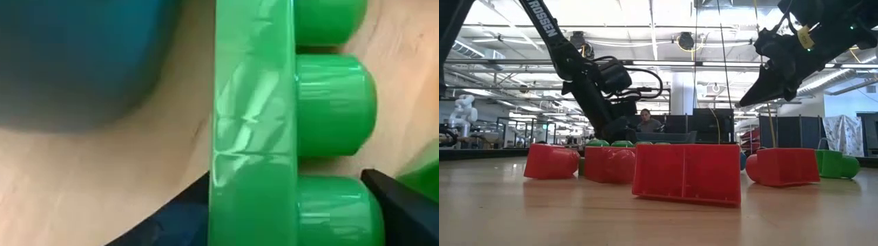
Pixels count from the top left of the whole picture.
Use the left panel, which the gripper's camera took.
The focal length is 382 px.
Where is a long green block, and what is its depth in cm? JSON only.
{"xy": [255, 112], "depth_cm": 8.2}
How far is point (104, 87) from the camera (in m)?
0.092
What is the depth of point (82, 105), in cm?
9.6
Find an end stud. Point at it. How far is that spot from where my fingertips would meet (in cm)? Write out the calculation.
Where the fingertips would meet: at (293, 193), depth ≈ 11.0 cm
End stud: at (350, 223), depth ≈ 7.9 cm
Forward = object depth − fingertip depth = 7.9 − 11.0 = -3.1 cm
Right of the fingertips ≈ 0.9 cm
Down from the fingertips ≈ 0.1 cm
Total distance = √(forward² + right² + down²) = √((-3.1)² + 0.9² + 0.1²) = 3.2 cm
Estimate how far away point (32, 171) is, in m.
0.111
